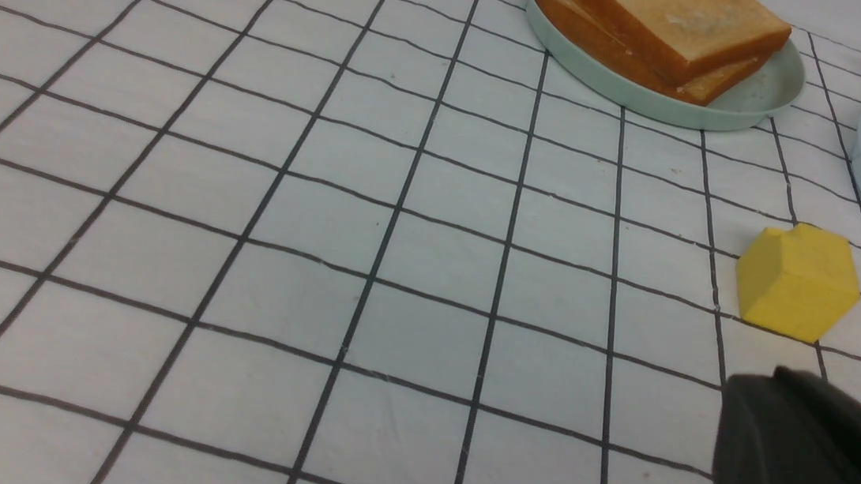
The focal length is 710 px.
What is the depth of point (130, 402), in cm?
20.9
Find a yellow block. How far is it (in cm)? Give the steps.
Position in the image: (799, 281)
Opposite edges: (739, 259), (857, 301)
Apparent size = √((857 − 739)² + (301 − 259)²) = 125 px
True size ≈ 5.2 cm
Distance from the camera = focal length × true size ÷ apparent size = 710 × 5.2 ÷ 125 = 29.5 cm
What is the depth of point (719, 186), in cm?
37.4
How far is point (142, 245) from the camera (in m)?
0.245
